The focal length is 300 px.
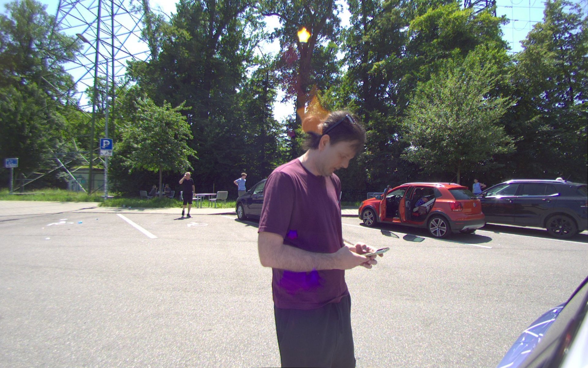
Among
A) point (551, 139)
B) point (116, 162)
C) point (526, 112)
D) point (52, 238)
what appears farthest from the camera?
point (116, 162)

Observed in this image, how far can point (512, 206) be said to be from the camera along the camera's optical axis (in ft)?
30.5

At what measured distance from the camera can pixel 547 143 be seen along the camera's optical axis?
19.1 metres

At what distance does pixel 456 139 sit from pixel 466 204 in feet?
35.2

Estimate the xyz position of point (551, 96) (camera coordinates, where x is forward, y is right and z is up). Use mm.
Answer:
(21725, 18664, 5770)

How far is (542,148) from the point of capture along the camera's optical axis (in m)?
21.6

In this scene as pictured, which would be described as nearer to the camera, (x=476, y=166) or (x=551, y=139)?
(x=476, y=166)

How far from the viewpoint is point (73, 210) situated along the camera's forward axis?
14310 mm

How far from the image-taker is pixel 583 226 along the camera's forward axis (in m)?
8.10

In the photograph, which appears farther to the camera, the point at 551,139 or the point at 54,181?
the point at 54,181

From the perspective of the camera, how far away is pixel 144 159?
1858 centimetres

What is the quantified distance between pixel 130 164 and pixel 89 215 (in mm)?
6503

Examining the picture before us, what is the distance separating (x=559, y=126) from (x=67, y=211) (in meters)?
29.7

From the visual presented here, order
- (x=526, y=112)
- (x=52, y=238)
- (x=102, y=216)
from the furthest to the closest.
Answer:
(x=526, y=112) → (x=102, y=216) → (x=52, y=238)

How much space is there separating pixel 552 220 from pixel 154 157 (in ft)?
59.5

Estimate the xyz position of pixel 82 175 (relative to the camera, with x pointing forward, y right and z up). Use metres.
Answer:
(37.52, -25.61, 0.62)

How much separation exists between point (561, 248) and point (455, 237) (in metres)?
2.14

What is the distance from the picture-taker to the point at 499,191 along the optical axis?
1089cm

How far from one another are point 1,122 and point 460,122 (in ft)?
116

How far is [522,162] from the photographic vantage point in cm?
2286

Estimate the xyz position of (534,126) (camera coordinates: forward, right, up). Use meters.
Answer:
(20.79, 16.70, 3.57)

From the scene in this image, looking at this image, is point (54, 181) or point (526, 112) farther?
point (54, 181)

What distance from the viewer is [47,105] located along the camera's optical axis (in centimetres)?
3934
